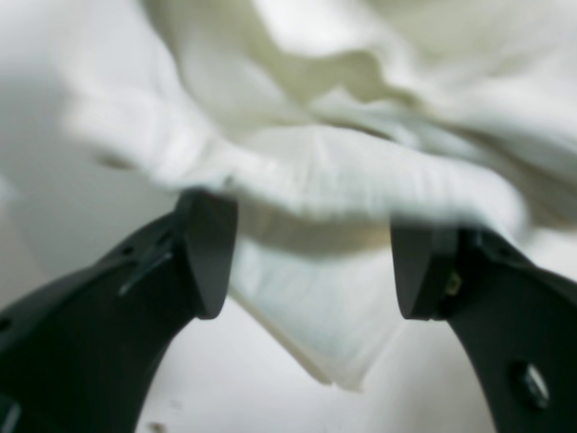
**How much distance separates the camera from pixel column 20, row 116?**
~142 mm

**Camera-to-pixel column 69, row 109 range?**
~147 mm

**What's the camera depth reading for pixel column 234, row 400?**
~154 mm

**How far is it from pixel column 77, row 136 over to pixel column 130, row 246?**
~92 mm

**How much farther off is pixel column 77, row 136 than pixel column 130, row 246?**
~65 mm

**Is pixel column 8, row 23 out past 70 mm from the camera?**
Yes

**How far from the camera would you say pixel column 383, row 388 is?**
~186 mm

